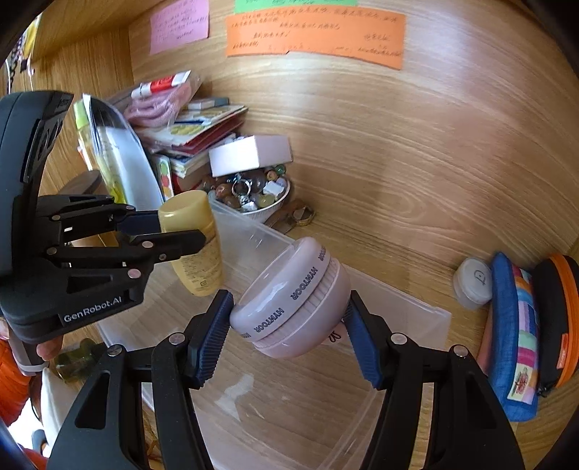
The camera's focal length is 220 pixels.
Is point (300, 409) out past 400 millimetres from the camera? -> Nope
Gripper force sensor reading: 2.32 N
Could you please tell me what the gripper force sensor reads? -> It reads 2.32 N.
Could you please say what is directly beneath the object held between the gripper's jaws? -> An open, white, box-like bin is beneath it.
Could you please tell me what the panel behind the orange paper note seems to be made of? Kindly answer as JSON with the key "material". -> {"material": "wood"}
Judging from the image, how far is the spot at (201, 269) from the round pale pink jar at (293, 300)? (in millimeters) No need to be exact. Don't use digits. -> One hundred eighteen millimetres
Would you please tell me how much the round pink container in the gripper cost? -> I'm sorry, but I can't tell its price from the photo.
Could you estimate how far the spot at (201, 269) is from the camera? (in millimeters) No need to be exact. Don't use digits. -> One hundred seventy-six millimetres
